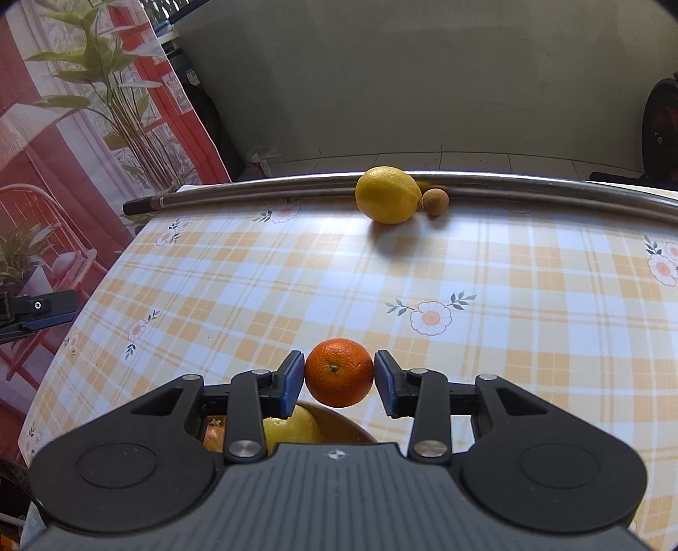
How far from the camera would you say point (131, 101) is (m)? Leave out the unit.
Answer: 0.640
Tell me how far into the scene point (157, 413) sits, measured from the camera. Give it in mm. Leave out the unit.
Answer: 70
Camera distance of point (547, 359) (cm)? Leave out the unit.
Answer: 17.8
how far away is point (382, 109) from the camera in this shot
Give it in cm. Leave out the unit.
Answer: 121.0
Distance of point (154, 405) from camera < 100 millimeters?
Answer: yes
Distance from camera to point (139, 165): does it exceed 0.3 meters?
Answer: yes
